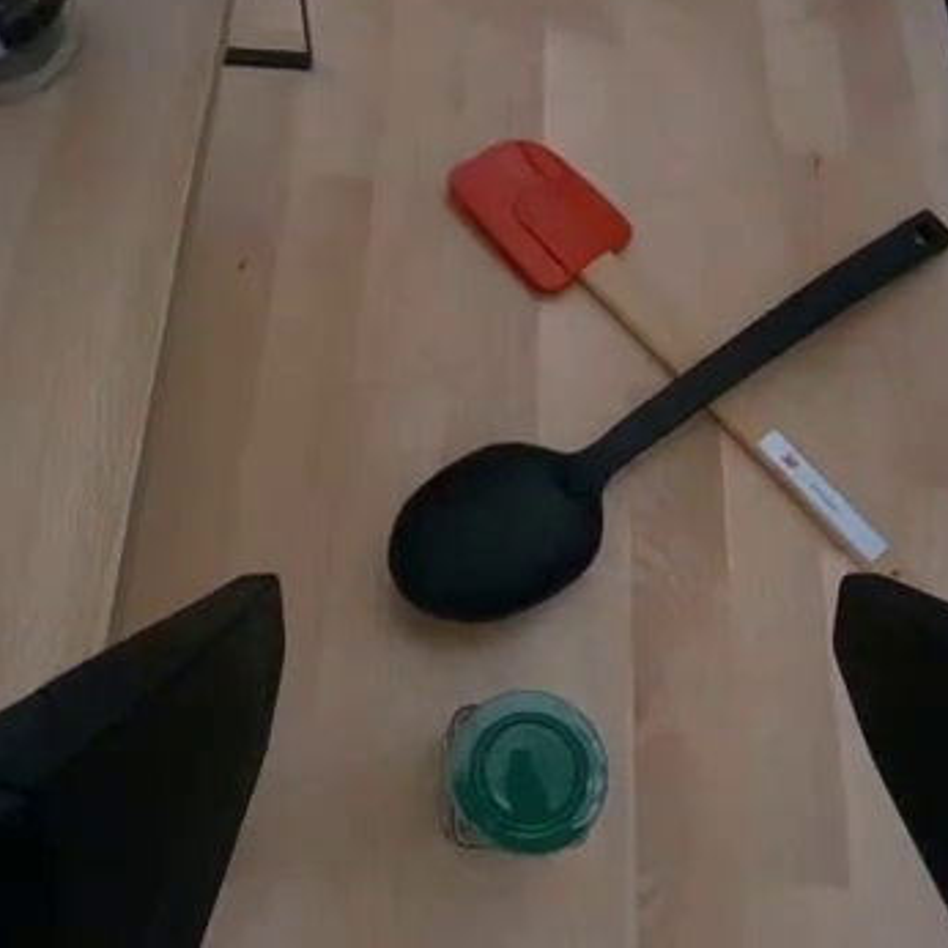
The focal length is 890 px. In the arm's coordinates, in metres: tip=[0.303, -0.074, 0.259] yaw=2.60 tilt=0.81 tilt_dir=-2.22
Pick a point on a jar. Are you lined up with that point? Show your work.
Jar: at (527, 768)
Spot straight below the gripper: (461, 772)
Gap right in the picture ≈ 0.019 m
Gap up in the picture ≈ 0.002 m
Picture right, in the arm's axes = (cos(yaw), sin(yaw)) = (cos(2.60), sin(2.60)) = (-0.857, 0.516)
Picture up, in the arm's axes = (-sin(yaw), cos(yaw)) = (-0.516, -0.857)
Move = gap right * picture right + gap up * picture up = 0.019 * (-0.857, 0.516) + 0.002 * (-0.516, -0.857) = (-0.017, 0.008) m
Goal = tip + move = (0.303, -0.074) + (-0.017, 0.008) = (0.286, -0.066) m
Length of the move = sqrt((-0.017)^2 + 0.008^2) = 0.019 m
Lined up (within 0.02 m)? 0.019 < 0.02, so yes
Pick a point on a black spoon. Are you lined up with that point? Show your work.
Black spoon: at (491, 535)
Spot straight below the gripper: (461, 772)
Gap right in the picture ≈ 0.018 m
Gap up in the picture ≈ 0.101 m
Picture right, in the arm's axes = (cos(yaw), sin(yaw)) = (cos(2.60), sin(2.60)) = (-0.857, 0.516)
Picture up, in the arm's axes = (-sin(yaw), cos(yaw)) = (-0.516, -0.857)
Move = gap right * picture right + gap up * picture up = 0.018 * (-0.857, 0.516) + 0.101 * (-0.516, -0.857) = (-0.068, -0.077) m
Goal = tip + move = (0.303, -0.074) + (-0.068, -0.077) = (0.235, -0.151) m
Length of the move = sqrt((-0.068)^2 + (-0.077)^2) = 0.103 m
Lined up (within 0.02 m)? 0.103 >= 0.02, so no
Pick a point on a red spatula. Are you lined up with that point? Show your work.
Red spatula: at (541, 215)
Spot straight below the gripper: (461, 772)
Gap right in the picture ≈ 0.045 m
Gap up in the picture ≈ 0.277 m
Picture right, in the arm's axes = (cos(yaw), sin(yaw)) = (cos(2.60), sin(2.60)) = (-0.857, 0.516)
Picture up, in the arm's axes = (-sin(yaw), cos(yaw)) = (-0.516, -0.857)
Move = gap right * picture right + gap up * picture up = 0.045 * (-0.857, 0.516) + 0.277 * (-0.516, -0.857) = (-0.181, -0.214) m
Goal = tip + move = (0.303, -0.074) + (-0.181, -0.214) = (0.122, -0.288) m
Length of the move = sqrt((-0.181)^2 + (-0.214)^2) = 0.280 m
Lined up (within 0.02 m)? 0.280 >= 0.02, so no
